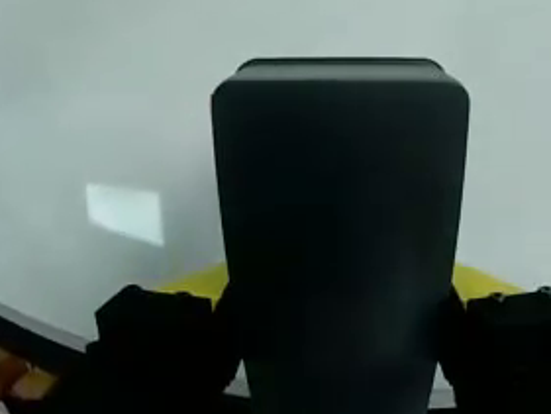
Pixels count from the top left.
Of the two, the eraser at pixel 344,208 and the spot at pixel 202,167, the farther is the spot at pixel 202,167.
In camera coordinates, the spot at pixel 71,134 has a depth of 215 millimeters.
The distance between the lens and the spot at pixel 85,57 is 199 millimeters.
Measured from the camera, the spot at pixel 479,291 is 90 millimeters away.
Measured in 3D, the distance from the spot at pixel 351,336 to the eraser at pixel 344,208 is 33 millimeters.
